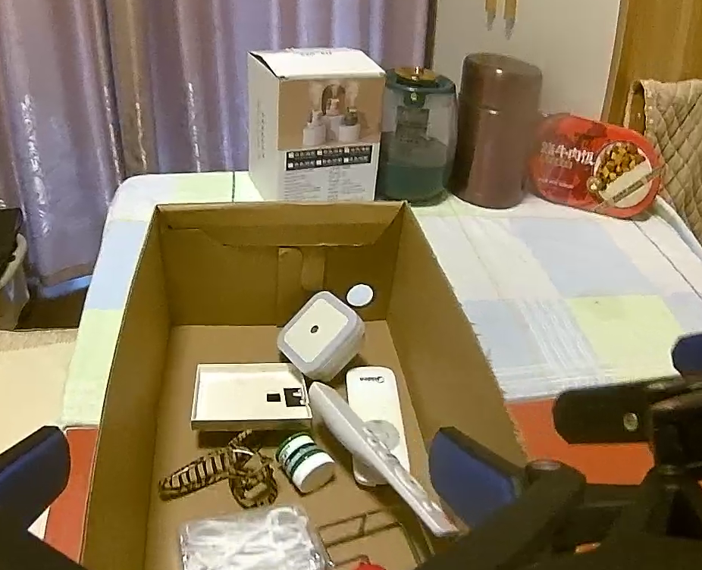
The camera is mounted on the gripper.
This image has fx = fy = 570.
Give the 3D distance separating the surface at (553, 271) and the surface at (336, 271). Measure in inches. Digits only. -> 11.5
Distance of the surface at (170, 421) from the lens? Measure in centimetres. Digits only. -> 41.7
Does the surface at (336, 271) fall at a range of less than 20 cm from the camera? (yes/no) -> no
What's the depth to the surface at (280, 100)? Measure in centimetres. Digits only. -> 59.1
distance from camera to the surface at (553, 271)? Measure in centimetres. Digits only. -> 64.4
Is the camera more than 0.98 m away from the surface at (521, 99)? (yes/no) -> no
